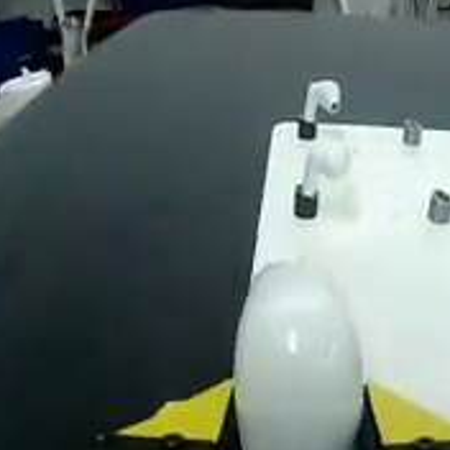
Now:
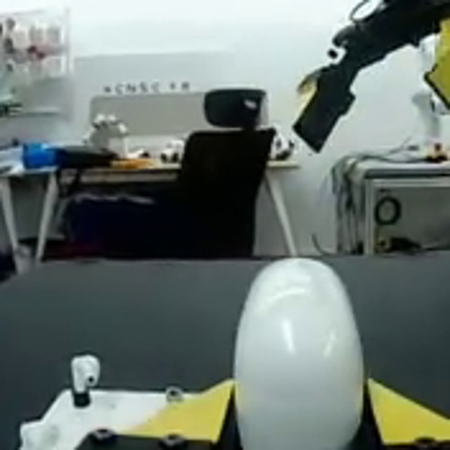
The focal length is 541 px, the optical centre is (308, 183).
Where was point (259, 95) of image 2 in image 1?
out of view
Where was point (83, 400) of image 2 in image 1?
[308, 134]
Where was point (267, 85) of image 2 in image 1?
out of view
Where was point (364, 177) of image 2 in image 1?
out of view
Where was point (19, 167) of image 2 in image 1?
out of view
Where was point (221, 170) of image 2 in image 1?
out of view
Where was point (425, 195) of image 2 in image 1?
out of view
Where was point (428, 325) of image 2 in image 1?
out of view
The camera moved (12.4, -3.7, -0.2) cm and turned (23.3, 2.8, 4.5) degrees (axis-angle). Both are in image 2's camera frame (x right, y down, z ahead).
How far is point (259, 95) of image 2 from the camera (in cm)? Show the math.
Same point in image 1: out of view, so can't triangulate
Estimated depth ~ 214.4 cm
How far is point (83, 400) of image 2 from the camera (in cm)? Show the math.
Same point in image 1: (308, 134)
Lens distortion: too large to triangulate
Estimated depth ~ 28.8 cm
